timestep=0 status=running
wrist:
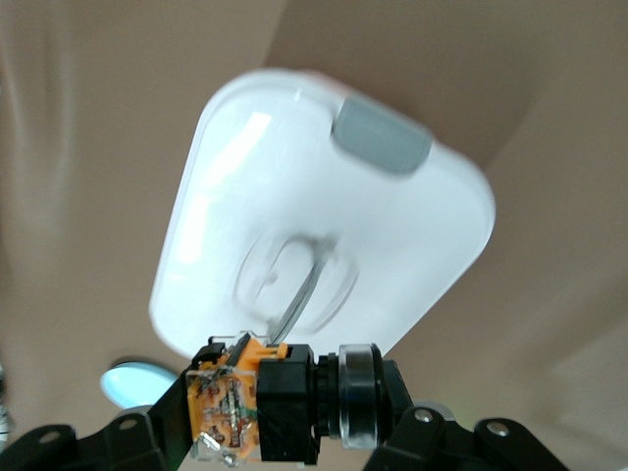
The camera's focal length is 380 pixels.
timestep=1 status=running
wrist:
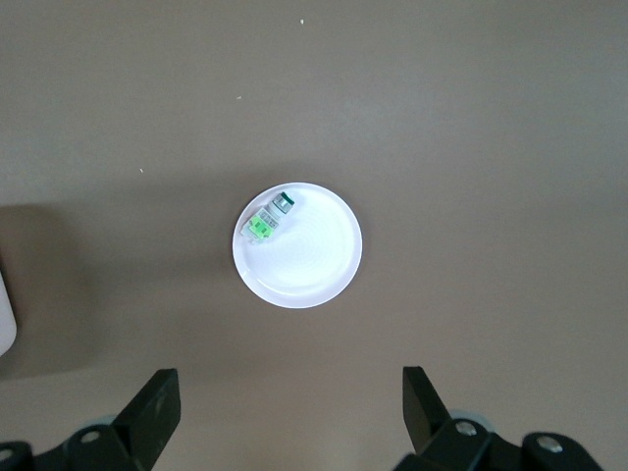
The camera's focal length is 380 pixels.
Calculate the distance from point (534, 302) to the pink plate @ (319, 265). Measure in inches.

14.0 in

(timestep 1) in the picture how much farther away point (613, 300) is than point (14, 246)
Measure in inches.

3.3 in

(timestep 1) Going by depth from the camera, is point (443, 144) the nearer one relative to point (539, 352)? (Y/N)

Y

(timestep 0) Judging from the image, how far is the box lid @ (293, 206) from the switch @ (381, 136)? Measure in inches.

3.4 in

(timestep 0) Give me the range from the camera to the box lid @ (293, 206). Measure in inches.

11.6 in

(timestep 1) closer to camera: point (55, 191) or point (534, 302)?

point (55, 191)

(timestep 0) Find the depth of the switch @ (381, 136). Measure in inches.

9.9 in

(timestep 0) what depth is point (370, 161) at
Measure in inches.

10.3 in

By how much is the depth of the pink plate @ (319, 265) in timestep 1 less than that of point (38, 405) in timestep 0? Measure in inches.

13.5 in

